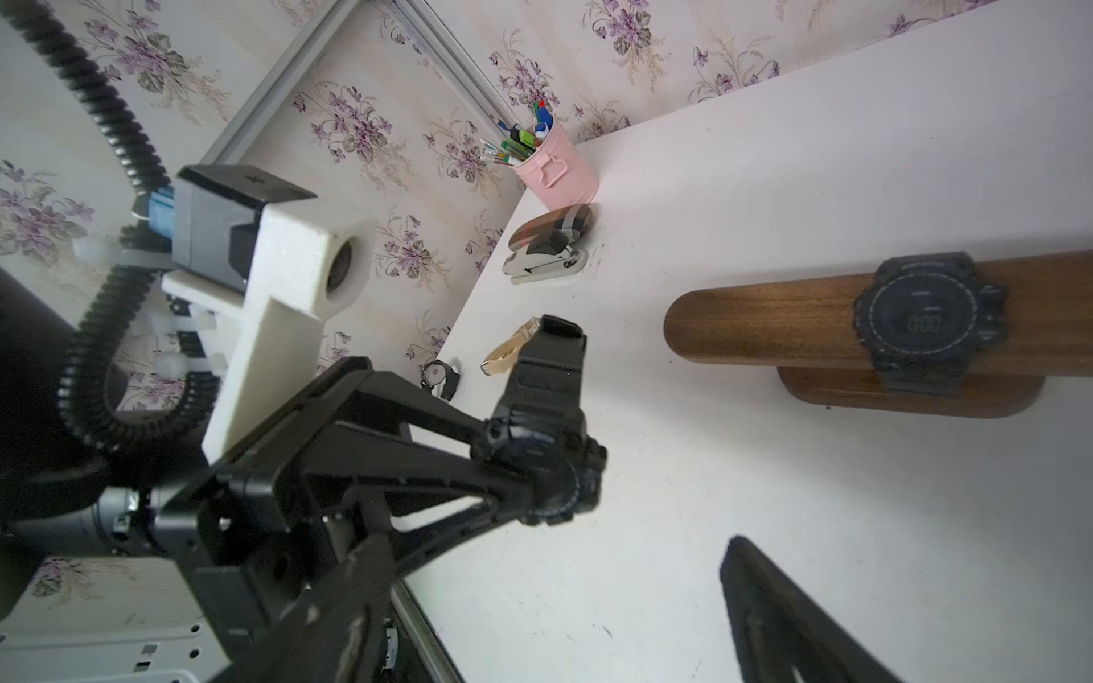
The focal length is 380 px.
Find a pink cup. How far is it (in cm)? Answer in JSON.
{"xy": [555, 174], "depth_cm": 55.8}
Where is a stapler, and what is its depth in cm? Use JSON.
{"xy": [544, 257], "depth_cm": 55.1}
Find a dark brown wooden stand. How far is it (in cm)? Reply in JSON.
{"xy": [780, 323], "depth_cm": 24.0}
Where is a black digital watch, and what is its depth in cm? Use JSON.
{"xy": [928, 314], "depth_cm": 18.4}
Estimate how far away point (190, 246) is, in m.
0.116
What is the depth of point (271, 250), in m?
0.114
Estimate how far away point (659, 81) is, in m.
0.574
